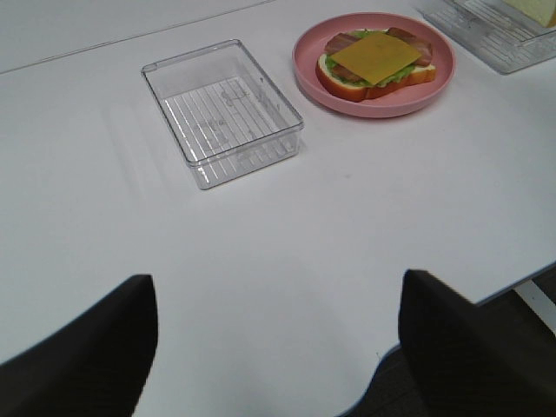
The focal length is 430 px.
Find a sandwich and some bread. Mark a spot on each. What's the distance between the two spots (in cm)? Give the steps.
Sandwich: pixel (366, 64), depth ≈ 54.7 cm
Bread: pixel (423, 74), depth ≈ 55.2 cm
Gap in the image plane ≈ 7.5 cm
Depth gap = 55.2 - 54.7 = 0.5 cm
Total distance = √(gap in the image plane² + depth gap²) = √(7.5² + 0.5²) = 7.5 cm
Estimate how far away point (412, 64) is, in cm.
55.1
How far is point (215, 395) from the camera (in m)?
0.33
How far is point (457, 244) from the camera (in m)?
0.41
